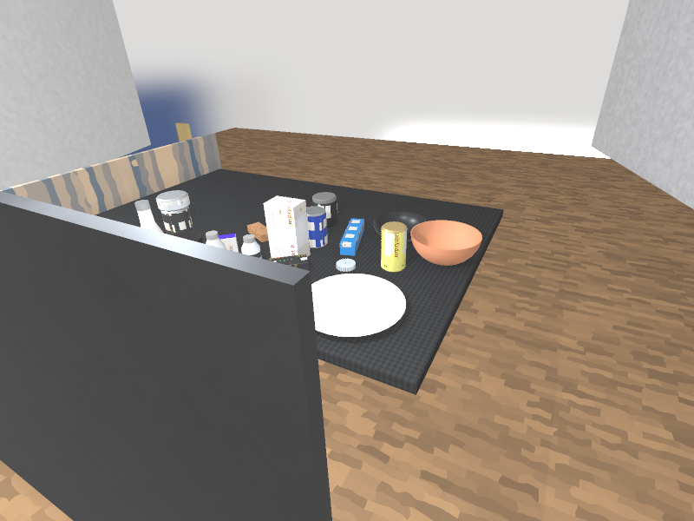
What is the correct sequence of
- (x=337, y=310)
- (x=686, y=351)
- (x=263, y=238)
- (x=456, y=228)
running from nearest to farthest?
1. (x=337, y=310)
2. (x=456, y=228)
3. (x=263, y=238)
4. (x=686, y=351)

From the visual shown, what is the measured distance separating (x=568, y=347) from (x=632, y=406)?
1.108 feet

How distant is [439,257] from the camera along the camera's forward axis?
1.019 m

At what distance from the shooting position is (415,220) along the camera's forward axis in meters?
1.273

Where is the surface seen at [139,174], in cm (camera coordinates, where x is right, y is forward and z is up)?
(-84.7, 161.3, 34.8)

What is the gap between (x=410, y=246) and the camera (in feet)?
3.888

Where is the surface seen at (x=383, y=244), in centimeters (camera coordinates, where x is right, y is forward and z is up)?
(9.4, 103.0, 4.2)

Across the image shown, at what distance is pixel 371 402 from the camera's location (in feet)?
5.044

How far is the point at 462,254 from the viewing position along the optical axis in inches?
39.73

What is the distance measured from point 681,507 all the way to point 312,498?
1.380 metres

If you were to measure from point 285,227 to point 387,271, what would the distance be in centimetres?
29.8

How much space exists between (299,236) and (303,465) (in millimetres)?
773

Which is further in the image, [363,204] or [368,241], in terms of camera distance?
[363,204]

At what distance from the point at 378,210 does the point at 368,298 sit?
1.858 feet

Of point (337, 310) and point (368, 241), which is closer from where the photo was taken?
point (337, 310)

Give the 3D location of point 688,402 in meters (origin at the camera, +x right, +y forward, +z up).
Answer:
(1.287, 1.491, -0.535)

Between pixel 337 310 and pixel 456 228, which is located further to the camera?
pixel 456 228

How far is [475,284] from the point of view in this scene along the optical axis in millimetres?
2244

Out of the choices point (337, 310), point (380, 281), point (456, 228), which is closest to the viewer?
point (337, 310)

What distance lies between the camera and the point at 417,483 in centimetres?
125.3

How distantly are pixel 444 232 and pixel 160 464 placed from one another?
901 mm

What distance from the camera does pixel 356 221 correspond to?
1260 mm

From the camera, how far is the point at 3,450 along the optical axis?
1222 mm
